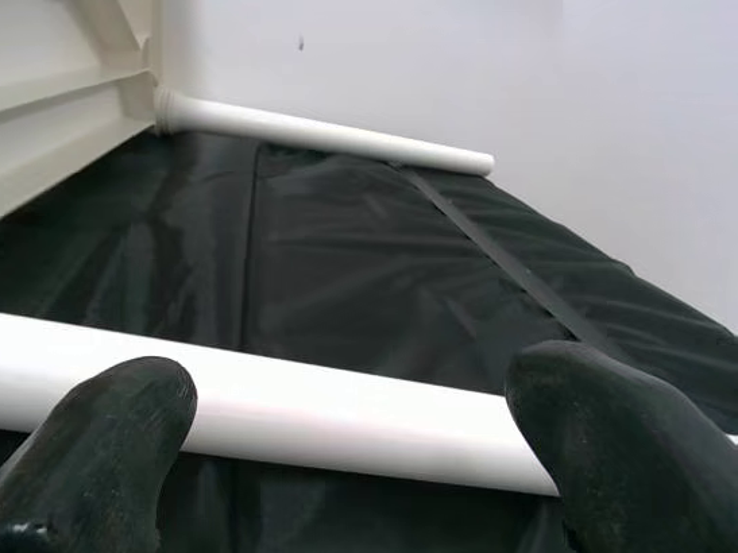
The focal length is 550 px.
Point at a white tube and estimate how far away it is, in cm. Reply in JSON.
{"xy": [178, 113], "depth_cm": 57.1}
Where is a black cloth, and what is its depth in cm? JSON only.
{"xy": [247, 246], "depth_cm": 31.9}
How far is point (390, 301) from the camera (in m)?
0.29
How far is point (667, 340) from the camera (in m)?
0.29
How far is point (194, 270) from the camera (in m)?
0.27
